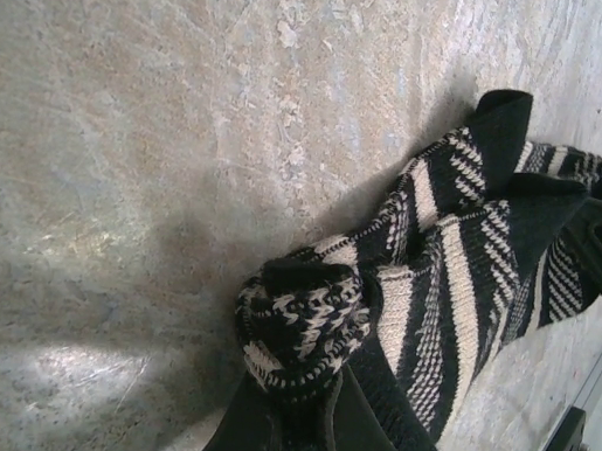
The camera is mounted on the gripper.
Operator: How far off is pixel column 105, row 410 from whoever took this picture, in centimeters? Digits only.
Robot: 7.9
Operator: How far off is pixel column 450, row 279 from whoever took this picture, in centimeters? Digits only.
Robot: 14.0
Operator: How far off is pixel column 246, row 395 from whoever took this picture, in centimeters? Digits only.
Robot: 7.1
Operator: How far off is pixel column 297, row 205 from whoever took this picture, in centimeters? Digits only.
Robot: 10.4
